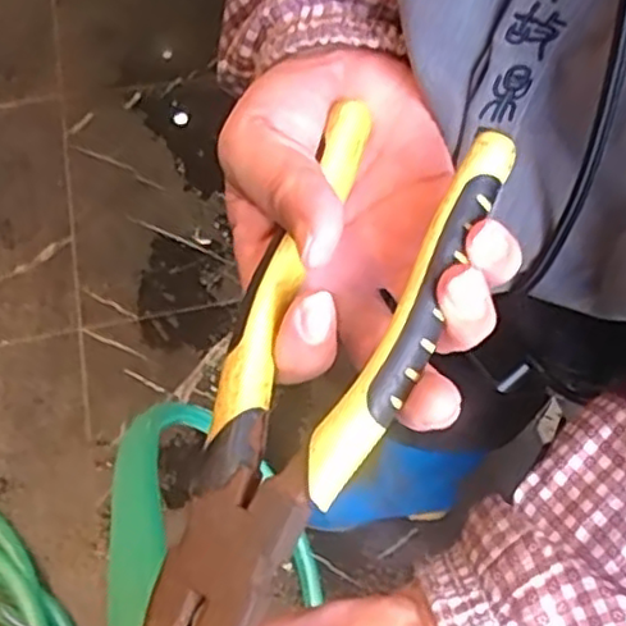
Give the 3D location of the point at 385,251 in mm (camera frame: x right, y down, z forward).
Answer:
(24, -20, 261)

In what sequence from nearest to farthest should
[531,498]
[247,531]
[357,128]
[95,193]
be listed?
[247,531], [357,128], [531,498], [95,193]

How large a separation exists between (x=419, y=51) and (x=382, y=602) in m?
0.19

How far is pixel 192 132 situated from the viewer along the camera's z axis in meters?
1.64

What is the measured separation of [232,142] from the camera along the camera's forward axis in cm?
24.5

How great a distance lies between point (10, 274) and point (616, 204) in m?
1.30

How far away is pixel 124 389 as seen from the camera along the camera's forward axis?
128.5cm

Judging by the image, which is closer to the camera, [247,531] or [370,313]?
[247,531]

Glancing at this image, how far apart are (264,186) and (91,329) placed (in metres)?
1.17

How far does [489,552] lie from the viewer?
0.905 ft

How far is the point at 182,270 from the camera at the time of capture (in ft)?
4.69

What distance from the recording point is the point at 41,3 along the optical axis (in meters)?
1.87

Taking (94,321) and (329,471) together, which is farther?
(94,321)

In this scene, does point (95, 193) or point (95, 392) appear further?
point (95, 193)

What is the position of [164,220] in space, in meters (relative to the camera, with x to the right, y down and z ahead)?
(-0.277, -0.173, 1.521)

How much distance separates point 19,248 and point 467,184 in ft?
4.42

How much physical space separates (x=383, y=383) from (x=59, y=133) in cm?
155.7

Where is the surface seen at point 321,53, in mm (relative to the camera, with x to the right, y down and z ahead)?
(3, -88, 271)

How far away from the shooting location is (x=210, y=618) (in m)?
0.22

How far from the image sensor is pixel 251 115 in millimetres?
246

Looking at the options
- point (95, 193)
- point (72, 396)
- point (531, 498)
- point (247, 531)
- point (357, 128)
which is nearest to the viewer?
point (247, 531)

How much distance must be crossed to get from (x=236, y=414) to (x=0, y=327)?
4.025 ft

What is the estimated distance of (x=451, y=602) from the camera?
0.898 feet
